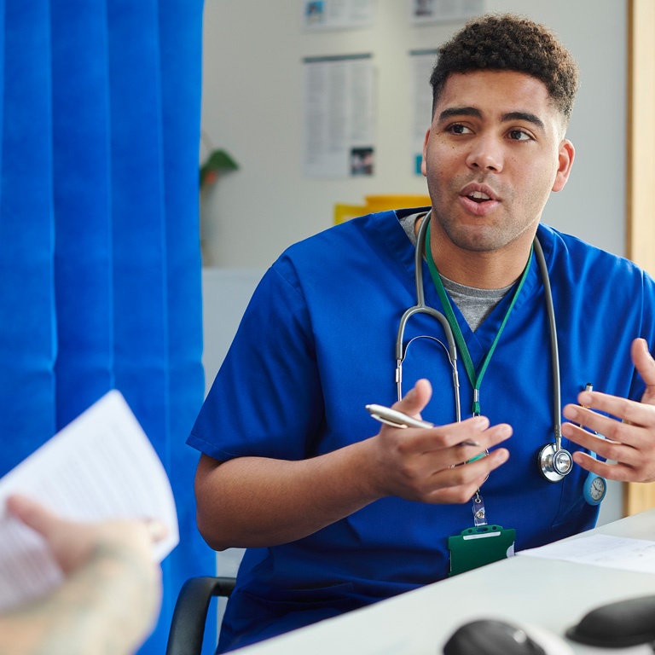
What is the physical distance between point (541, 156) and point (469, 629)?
80cm

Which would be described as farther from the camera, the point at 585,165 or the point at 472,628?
the point at 585,165

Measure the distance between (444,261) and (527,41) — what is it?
34 cm

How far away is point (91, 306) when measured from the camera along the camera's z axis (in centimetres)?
126

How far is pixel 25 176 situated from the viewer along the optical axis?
3.77 ft

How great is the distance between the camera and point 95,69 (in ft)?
4.05

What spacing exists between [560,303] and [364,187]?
137 cm

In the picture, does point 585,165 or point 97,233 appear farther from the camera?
point 585,165

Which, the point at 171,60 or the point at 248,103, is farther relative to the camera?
the point at 248,103

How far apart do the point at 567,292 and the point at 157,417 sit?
0.79m

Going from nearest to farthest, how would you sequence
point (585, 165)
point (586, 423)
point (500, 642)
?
point (500, 642), point (586, 423), point (585, 165)

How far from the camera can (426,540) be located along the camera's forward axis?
964mm

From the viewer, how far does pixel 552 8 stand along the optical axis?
193 cm

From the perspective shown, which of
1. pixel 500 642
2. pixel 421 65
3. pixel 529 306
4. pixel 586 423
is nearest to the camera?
pixel 500 642

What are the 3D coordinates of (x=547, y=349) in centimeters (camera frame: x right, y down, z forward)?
(33, 3, 108)

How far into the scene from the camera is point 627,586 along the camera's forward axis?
0.67 metres

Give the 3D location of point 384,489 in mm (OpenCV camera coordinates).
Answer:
(63, 179, 803)

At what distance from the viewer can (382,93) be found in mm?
2373

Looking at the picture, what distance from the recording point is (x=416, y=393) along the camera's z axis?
0.70m

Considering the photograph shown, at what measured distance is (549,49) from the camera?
42.8 inches

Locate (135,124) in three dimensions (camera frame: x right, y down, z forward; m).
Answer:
(-0.36, -0.37, 1.34)

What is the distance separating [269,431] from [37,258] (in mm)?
489

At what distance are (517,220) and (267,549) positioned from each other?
602 mm
